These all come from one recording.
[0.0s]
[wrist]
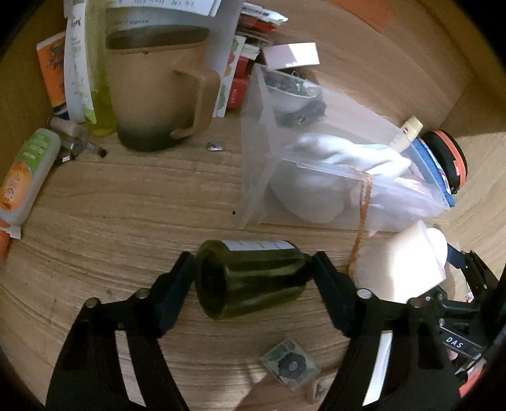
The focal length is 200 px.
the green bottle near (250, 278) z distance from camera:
0.086 m
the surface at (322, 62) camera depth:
0.250 m
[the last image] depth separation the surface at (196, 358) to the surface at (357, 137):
0.174 m
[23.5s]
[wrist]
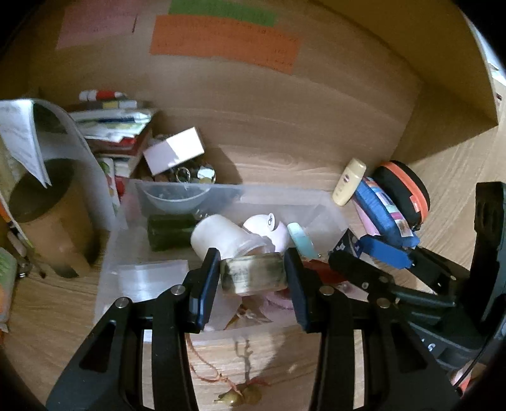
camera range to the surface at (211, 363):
0.135 m
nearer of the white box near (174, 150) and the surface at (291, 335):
the surface at (291, 335)
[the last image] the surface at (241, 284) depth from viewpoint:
0.106 m
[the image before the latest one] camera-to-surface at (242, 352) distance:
0.097 m
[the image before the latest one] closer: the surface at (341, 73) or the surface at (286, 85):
the surface at (286, 85)
